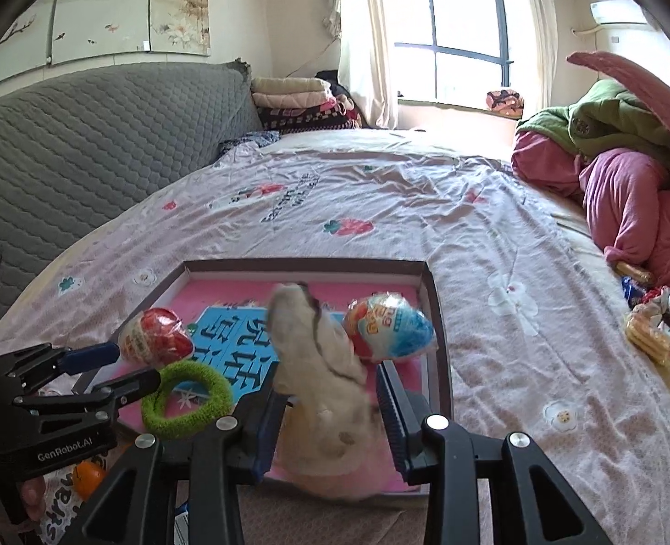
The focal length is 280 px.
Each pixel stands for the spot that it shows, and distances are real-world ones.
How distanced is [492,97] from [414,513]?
300.6 centimetres

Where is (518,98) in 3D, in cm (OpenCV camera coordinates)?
(179.1, -176.3, 194.1)

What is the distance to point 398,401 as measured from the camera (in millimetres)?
85

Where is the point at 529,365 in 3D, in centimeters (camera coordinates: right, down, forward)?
(16.6, 7.5, 18.9)

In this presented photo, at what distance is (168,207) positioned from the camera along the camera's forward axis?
1.911 feet

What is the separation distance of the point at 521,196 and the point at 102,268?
840mm

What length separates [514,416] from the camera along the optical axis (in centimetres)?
15.5

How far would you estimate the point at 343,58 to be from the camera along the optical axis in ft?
6.599

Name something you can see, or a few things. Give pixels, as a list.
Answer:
- cream plush toy [319, 370]

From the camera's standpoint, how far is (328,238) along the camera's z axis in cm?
40.4

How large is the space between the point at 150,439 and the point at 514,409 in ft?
0.719

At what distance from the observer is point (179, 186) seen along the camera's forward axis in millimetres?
709

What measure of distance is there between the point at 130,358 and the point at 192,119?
1.217m

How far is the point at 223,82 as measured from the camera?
4.027 feet

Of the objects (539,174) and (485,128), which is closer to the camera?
(539,174)

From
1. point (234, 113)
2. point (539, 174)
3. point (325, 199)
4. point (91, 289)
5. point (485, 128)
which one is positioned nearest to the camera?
point (91, 289)

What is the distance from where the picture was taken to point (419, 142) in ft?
3.637

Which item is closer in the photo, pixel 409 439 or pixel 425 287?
pixel 409 439
